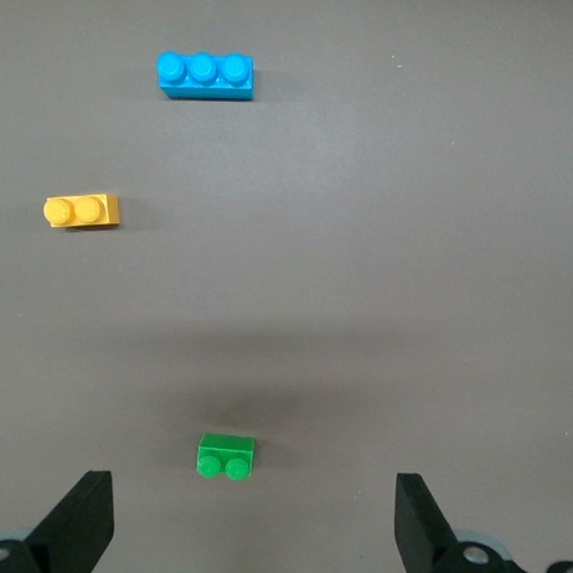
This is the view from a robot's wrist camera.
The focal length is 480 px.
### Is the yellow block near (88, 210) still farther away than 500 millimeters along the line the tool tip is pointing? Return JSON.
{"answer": false}

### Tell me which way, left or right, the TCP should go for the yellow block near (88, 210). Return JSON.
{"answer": "left"}

